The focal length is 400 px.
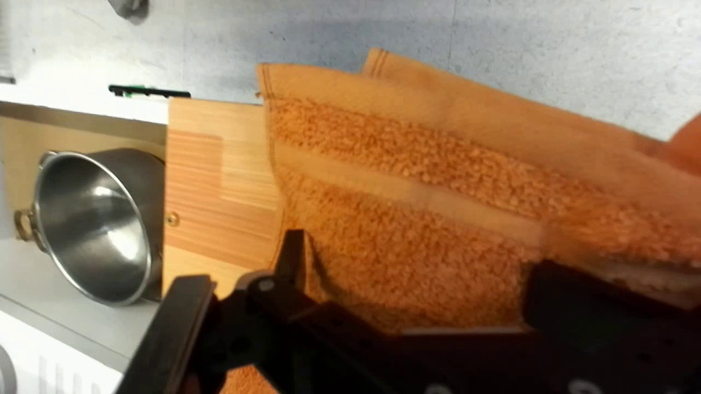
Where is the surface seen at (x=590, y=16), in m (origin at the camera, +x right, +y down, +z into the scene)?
(0.372, -0.279, 0.621)

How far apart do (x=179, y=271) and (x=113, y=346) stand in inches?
3.96

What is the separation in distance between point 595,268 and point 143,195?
274 mm

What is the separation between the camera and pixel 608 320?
0.10 metres

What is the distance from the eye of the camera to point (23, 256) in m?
0.39

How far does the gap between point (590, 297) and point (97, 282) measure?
0.35 metres

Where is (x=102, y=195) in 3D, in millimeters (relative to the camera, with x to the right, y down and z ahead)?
(-212, -2, 345)

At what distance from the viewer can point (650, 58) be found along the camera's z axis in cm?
59.6

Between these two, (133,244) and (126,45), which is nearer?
(133,244)

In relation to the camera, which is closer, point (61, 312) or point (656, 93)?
point (61, 312)

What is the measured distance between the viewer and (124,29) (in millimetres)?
1017

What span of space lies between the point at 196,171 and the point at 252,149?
3.7 cm

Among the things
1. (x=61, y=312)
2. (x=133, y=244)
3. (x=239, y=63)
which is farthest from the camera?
(x=239, y=63)

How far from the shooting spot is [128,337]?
276 mm

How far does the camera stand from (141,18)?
0.99 m

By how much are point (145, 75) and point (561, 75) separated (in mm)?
930

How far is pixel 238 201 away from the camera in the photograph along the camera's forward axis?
0.640 feet

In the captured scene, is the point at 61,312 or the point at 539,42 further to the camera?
the point at 539,42

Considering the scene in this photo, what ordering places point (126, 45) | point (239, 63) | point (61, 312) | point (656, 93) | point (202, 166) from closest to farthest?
point (202, 166) < point (61, 312) < point (656, 93) < point (239, 63) < point (126, 45)

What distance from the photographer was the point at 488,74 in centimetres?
68.9

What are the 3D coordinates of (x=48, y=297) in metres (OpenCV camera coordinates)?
(-0.236, 0.079, 0.316)

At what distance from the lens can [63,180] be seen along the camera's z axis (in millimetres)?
323

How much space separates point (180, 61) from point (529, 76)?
0.77 meters
